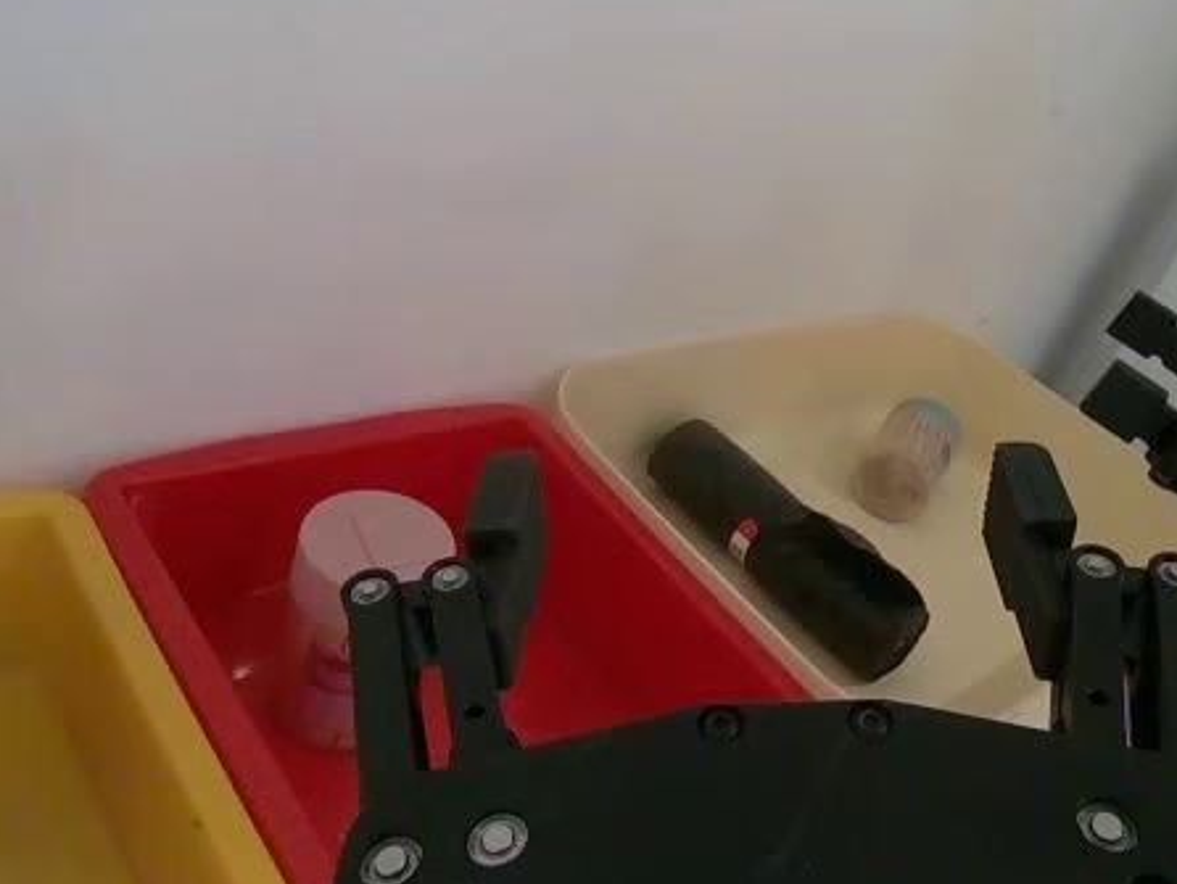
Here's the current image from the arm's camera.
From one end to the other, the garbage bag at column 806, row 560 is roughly 17.5 centimeters.
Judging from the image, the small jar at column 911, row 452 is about 9.0 centimeters long.
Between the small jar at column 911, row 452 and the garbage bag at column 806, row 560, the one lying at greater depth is the small jar.
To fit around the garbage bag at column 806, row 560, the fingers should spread 4.7 centimeters.
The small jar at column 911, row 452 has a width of 4.9 centimeters.
